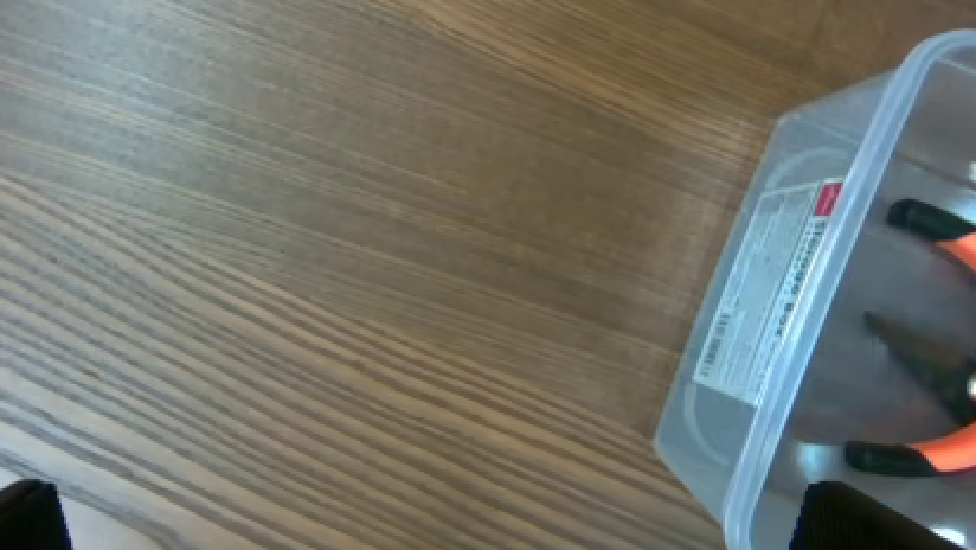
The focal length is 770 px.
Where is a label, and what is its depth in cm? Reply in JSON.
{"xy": [792, 216], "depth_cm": 26.0}
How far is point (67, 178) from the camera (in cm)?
30.6
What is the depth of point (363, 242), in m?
0.317
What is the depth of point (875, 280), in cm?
33.6
